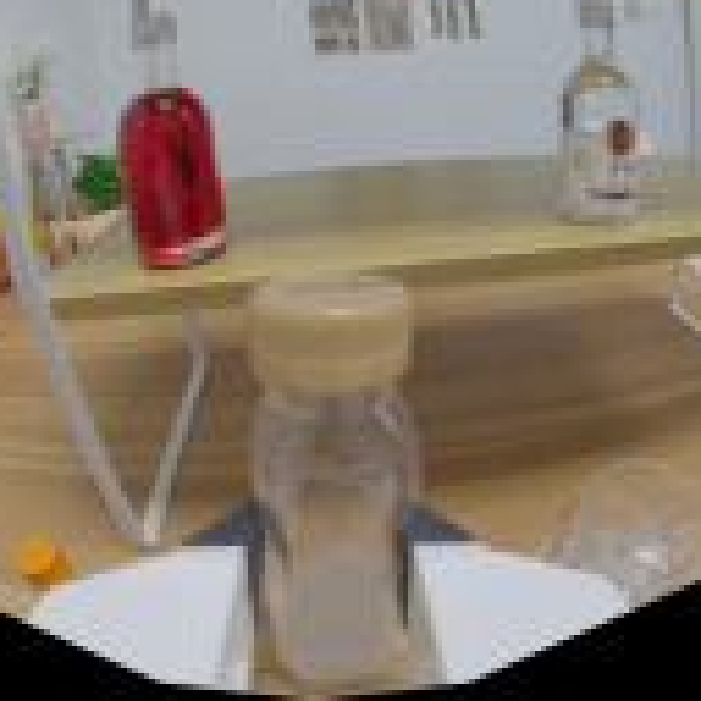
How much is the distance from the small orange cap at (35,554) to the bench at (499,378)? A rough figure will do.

0.33 m.

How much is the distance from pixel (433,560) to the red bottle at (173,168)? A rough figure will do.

0.15 m.

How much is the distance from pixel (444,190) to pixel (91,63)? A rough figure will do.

1.97 m.

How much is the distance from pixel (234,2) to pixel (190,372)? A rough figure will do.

1.79 m.

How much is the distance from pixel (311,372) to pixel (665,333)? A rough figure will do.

0.43 m.

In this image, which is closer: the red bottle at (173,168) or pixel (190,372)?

The red bottle at (173,168).

